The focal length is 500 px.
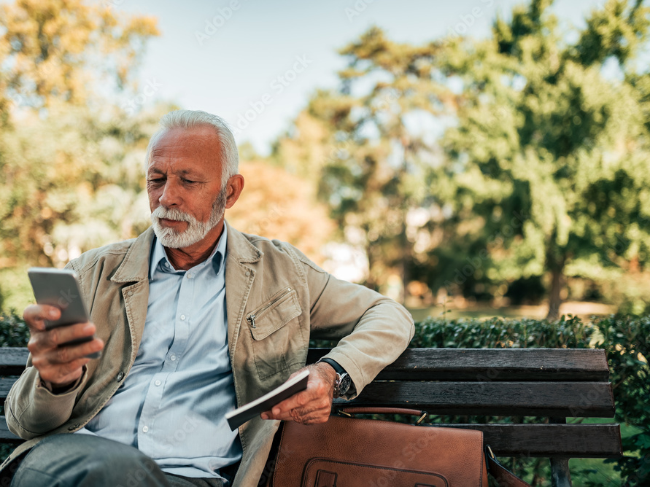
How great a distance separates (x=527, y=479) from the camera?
11.3 ft

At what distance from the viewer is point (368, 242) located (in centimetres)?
3046

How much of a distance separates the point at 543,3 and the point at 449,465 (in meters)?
19.1

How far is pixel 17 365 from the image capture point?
7.96ft

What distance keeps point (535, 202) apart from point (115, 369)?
1618cm

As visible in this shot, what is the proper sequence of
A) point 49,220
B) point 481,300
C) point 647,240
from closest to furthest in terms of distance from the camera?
point 647,240
point 49,220
point 481,300

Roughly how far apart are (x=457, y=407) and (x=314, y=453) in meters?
0.69

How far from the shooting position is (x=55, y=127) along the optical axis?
1678cm

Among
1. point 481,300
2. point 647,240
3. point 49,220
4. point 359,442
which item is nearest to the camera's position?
point 359,442

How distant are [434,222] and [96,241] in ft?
59.9

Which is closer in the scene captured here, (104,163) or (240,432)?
(240,432)

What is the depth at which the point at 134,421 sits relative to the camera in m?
2.01

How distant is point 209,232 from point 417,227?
1098 inches

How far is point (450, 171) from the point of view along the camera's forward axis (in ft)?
73.8

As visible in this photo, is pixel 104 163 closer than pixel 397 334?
No

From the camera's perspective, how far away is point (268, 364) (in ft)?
7.14

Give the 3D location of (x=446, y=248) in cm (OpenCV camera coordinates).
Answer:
(628, 25, 2613)

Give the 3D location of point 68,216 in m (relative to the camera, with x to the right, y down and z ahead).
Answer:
(-9.49, -1.01, 18.39)

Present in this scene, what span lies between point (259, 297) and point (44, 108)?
19.3 meters

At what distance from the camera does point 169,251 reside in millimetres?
2408

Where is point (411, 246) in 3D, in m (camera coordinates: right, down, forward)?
(5.11, 0.20, 30.06)

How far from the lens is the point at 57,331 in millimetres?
1481

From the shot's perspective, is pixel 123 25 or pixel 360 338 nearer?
pixel 360 338
